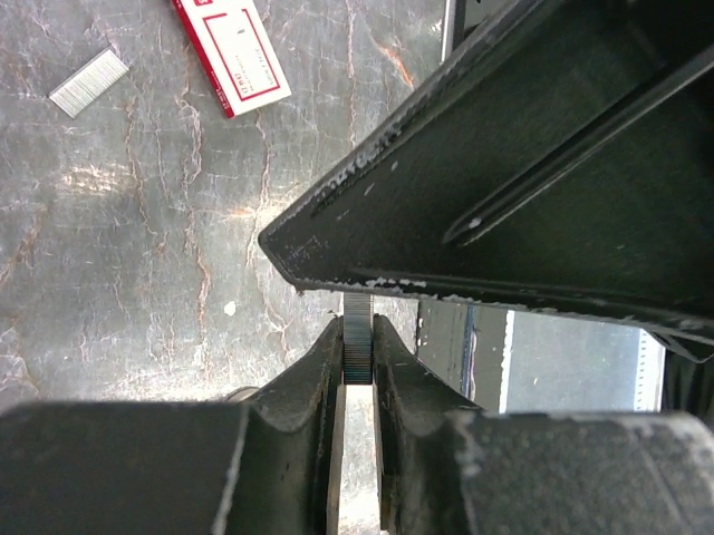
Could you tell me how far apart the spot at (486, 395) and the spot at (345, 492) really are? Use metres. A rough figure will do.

0.16 metres.

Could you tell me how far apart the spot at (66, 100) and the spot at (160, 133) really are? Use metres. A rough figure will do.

0.04 metres.

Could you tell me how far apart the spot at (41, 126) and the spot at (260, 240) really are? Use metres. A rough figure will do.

0.16 metres.

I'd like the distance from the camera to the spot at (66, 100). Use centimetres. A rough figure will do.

19 centimetres.

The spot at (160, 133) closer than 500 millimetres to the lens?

Yes.

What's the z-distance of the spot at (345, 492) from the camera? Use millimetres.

299 millimetres.

